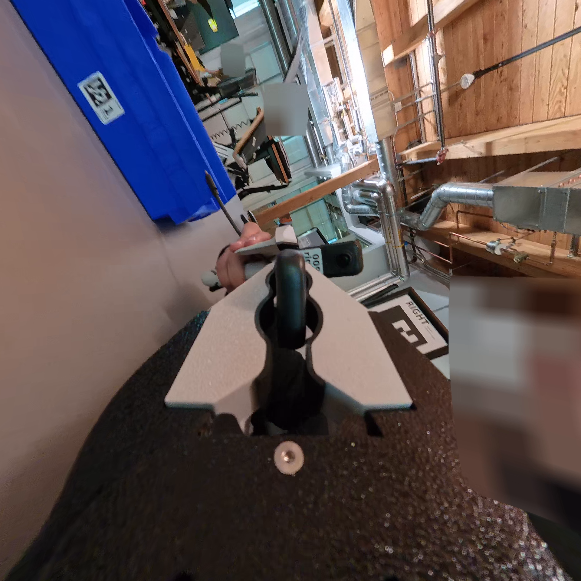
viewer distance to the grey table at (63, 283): 17 cm
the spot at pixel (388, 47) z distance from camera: 307 cm
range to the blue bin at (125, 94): 27 cm
